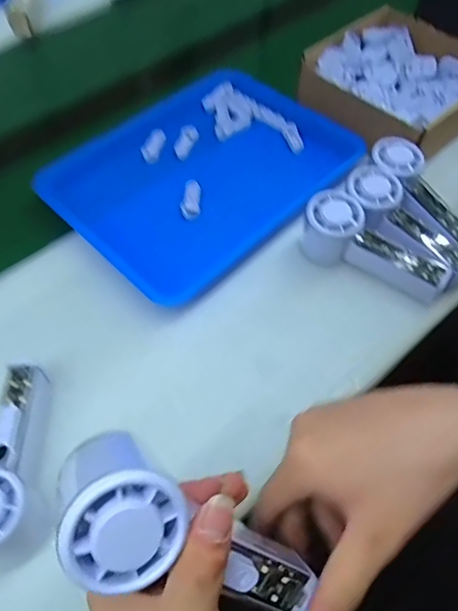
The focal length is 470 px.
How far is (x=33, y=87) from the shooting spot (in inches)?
35.21

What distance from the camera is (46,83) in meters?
0.905

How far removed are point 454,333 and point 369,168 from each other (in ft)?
0.932

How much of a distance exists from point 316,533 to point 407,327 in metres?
0.224

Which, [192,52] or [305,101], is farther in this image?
[192,52]

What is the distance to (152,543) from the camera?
21.2 centimetres

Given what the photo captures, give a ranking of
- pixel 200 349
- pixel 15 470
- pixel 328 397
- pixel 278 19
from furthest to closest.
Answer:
pixel 278 19 → pixel 200 349 → pixel 328 397 → pixel 15 470

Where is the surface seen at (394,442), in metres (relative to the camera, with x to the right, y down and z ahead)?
(0.089, 0.074, 0.253)

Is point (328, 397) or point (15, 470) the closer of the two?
point (15, 470)

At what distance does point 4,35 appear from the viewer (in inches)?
29.98

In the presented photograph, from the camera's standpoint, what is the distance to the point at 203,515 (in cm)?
22.5

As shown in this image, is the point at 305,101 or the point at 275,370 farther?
the point at 305,101

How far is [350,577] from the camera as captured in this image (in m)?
0.232

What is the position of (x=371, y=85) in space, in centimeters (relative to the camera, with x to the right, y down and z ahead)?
(18.9, -29.1, 61.9)

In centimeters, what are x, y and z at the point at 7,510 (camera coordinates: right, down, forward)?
(-15.4, 14.2, 32.4)

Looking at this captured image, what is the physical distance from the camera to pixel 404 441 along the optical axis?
9.93 inches

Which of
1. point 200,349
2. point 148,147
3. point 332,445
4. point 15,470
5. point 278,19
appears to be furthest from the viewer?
point 278,19

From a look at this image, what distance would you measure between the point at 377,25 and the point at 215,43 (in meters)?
0.548

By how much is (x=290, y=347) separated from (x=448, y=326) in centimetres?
31.3

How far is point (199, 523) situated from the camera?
22.4 cm

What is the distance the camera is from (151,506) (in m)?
0.213

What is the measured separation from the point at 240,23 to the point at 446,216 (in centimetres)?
82.7

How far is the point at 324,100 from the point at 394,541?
0.539m
